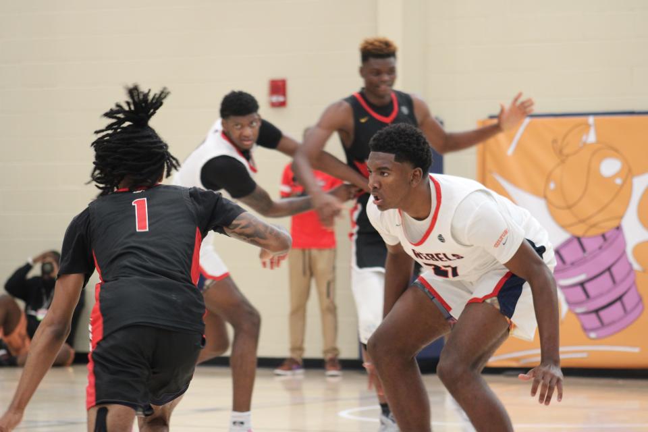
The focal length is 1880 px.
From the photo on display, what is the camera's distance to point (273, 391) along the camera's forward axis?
617 inches

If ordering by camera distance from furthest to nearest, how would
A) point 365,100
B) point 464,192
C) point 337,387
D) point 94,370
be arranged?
point 337,387, point 365,100, point 464,192, point 94,370

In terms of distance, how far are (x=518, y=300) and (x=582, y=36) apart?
32.3 feet

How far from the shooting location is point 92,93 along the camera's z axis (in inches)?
778

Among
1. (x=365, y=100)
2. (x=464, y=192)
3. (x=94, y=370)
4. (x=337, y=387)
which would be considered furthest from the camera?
(x=337, y=387)

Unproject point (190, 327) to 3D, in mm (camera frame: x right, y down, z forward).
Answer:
(-467, 389, 6590)

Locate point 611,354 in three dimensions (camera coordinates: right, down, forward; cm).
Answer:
(256, 123, 1672)

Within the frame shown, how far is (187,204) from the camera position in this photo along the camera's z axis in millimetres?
6836

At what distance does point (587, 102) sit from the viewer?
1747 centimetres

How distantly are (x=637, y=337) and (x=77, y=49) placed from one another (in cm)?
689

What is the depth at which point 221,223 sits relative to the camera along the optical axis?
23.0ft

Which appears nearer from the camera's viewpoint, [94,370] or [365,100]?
[94,370]

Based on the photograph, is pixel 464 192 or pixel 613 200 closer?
pixel 464 192

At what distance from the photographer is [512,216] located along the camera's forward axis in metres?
8.18

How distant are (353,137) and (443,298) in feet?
9.35

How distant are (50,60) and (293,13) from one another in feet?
9.64

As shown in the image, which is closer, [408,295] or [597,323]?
[408,295]

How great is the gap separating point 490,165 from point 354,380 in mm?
2345

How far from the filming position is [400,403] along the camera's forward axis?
834 centimetres

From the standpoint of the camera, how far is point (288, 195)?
58.6ft

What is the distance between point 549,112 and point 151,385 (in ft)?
37.4

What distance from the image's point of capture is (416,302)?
844cm

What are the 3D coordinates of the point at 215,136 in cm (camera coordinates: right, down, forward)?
(-64, -47, 1112)
